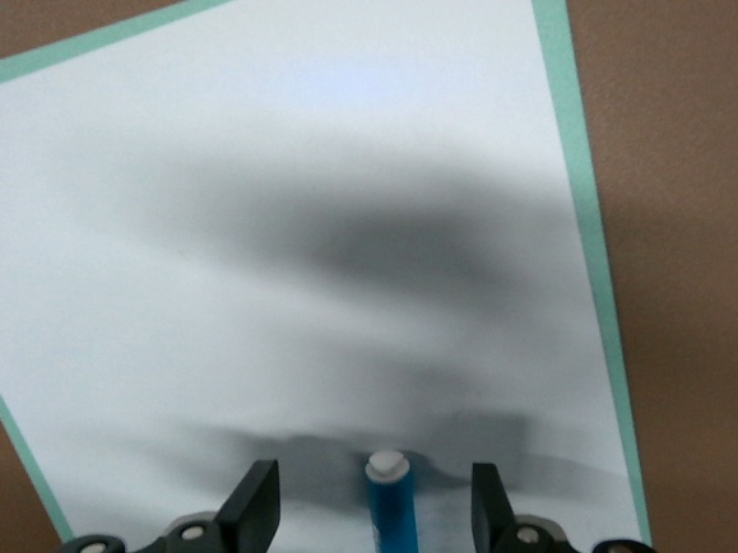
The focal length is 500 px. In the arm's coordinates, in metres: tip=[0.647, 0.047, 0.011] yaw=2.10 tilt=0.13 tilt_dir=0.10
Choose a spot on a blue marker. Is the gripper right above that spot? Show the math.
Blue marker: pixel (391, 534)
Going straight down, the gripper lands at: (379, 483)
Gap right in the picture ≈ 0.004 m
Gap up in the picture ≈ -0.021 m
Picture right, in the arm's axes = (cos(yaw), sin(yaw)) = (cos(2.10), sin(2.10)) = (-0.505, 0.863)
Picture up, in the arm's axes = (-sin(yaw), cos(yaw)) = (-0.863, -0.505)
Move = gap right × picture right + gap up × picture up = 0.004 × (-0.505, 0.863) + (-0.021) × (-0.863, -0.505) = (0.016, 0.014) m
New position = tip + move = (0.647, 0.047) + (0.016, 0.014) = (0.663, 0.061) m
Distance to move = √(0.016² + 0.014²) = 0.021 m
Lined up (within 0.02 m)? 0.021 ≥ 0.02, so no
